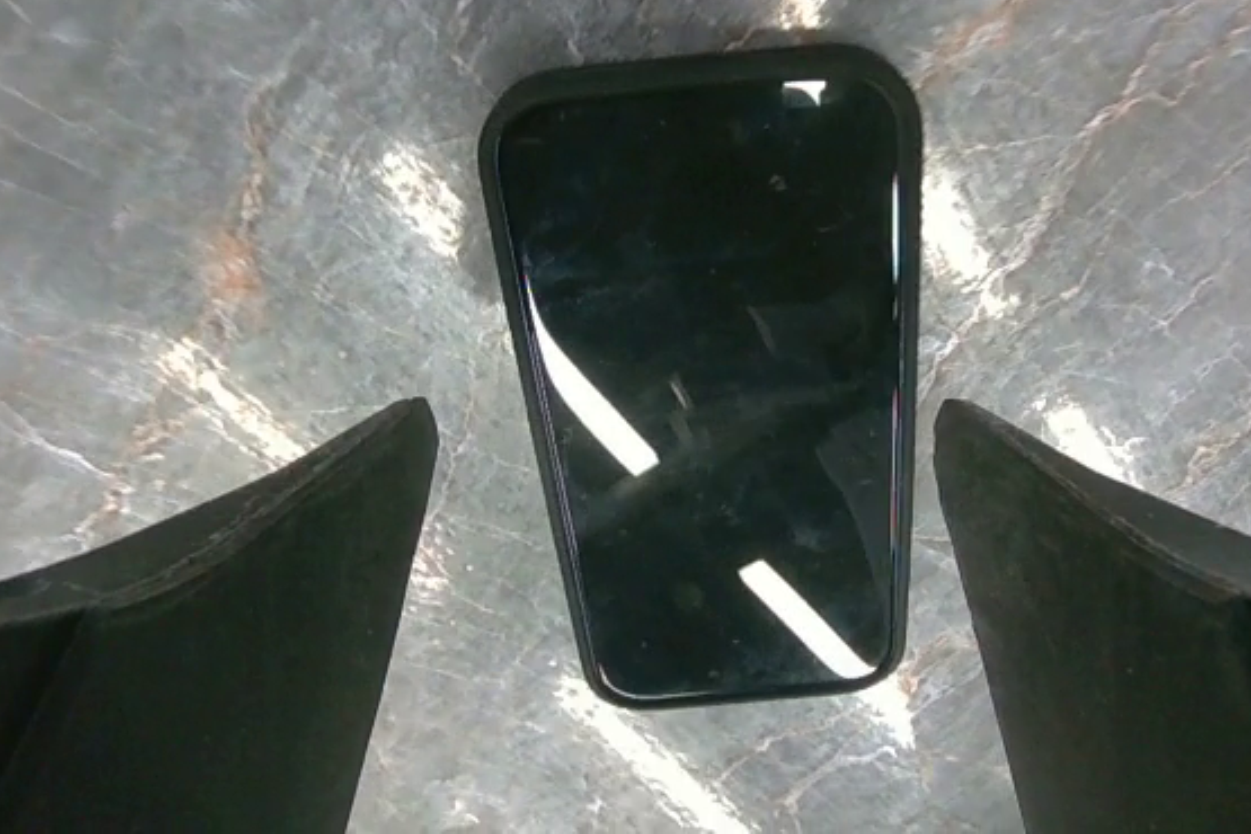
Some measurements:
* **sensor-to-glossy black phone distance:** 17.1 cm
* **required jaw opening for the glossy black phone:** 7.6 cm
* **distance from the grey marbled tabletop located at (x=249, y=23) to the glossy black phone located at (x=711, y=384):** 10.4 cm
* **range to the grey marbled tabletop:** 14.8 cm
